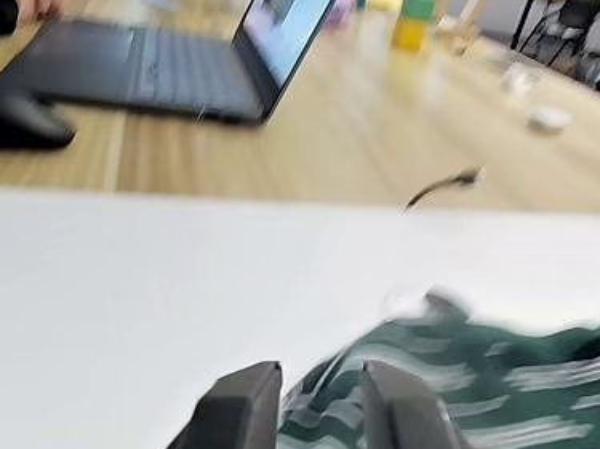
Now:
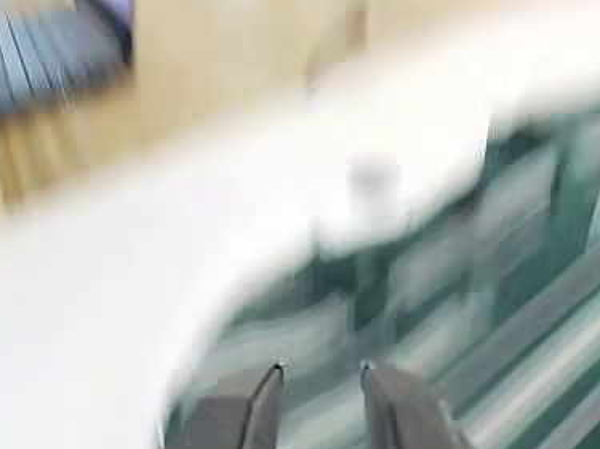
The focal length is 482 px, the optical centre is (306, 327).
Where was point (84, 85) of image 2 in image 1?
[219, 118]
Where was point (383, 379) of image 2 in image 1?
on the gripper
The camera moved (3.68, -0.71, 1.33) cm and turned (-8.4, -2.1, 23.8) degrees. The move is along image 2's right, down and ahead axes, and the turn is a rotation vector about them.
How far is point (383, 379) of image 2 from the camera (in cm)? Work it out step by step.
In image 1: it moves with the camera, so can't triangulate
Depth by eye ≈ 8.2 cm
